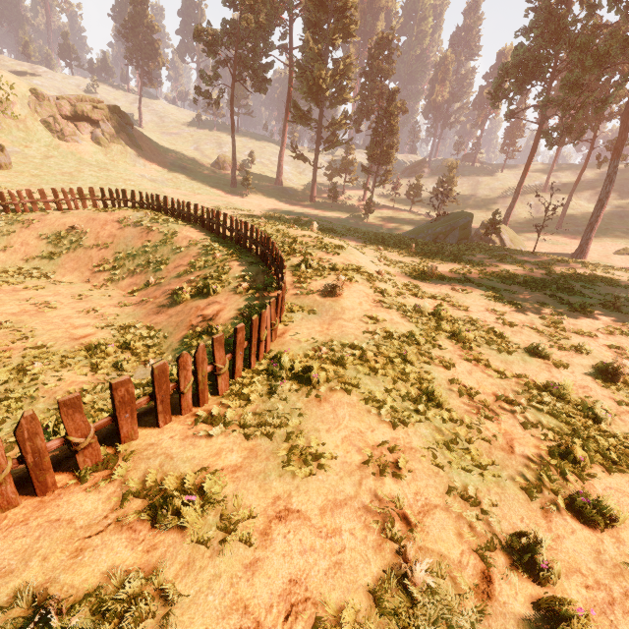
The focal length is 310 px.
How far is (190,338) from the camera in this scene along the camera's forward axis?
10.3 m

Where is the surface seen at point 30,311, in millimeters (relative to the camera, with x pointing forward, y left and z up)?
(11797, 10636, 129)

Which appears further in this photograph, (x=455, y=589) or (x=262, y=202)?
(x=262, y=202)

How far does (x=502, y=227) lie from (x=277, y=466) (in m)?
42.0

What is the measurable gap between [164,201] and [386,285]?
14127mm

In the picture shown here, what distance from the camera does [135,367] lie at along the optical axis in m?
9.44

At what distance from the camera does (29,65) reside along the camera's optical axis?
7775 centimetres

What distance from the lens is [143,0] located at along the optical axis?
6253 cm

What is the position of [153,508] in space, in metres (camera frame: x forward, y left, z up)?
(4.05, 2.07, -2.50)

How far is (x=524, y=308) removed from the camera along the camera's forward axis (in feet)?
48.2

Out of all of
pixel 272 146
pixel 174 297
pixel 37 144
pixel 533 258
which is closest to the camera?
pixel 174 297

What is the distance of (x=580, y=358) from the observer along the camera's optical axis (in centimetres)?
1062

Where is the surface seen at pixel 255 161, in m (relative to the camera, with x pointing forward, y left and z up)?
(69.94, 13.22, 33.99)

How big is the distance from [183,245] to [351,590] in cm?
1602

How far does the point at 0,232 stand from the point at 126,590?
21.4 meters

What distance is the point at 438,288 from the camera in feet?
53.0

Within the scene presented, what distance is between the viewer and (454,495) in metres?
4.94

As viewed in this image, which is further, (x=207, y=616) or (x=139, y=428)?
(x=139, y=428)

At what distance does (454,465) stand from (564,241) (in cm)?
4649

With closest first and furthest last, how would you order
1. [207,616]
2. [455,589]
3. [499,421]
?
[207,616]
[455,589]
[499,421]

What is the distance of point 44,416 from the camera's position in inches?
279

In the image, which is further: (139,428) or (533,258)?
(533,258)

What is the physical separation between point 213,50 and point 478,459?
55499 mm
